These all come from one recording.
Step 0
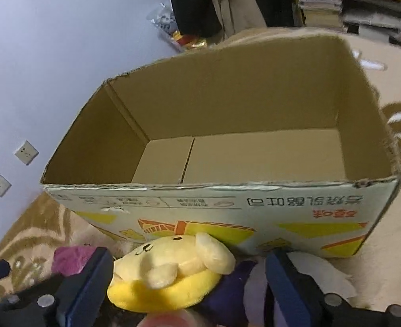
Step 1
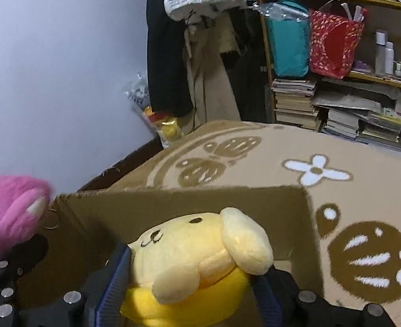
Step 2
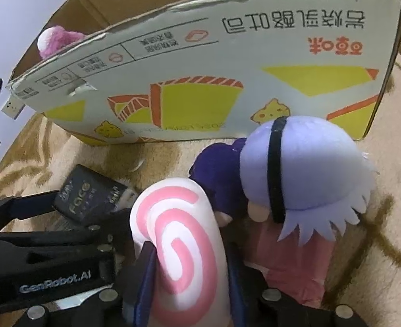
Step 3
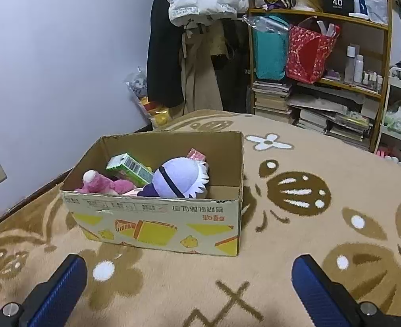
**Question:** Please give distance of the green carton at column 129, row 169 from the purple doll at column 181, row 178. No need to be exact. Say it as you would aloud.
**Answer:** ten centimetres

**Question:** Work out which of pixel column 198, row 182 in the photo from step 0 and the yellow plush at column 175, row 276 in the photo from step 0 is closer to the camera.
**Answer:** the yellow plush at column 175, row 276 in the photo from step 0

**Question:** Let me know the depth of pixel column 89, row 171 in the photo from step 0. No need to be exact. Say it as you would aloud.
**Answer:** twenty-three centimetres

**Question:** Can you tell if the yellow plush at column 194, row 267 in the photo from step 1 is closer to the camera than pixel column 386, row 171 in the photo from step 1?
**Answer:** yep

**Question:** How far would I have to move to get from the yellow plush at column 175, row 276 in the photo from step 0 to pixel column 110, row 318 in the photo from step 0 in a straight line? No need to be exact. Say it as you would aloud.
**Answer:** nine centimetres

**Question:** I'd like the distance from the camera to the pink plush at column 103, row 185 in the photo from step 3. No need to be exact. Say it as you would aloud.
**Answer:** thirty-two centimetres

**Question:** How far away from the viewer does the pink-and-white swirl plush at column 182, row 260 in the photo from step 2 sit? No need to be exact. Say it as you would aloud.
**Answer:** ten centimetres

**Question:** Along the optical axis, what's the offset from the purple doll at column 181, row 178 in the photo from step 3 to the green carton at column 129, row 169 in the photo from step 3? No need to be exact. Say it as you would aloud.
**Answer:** six centimetres

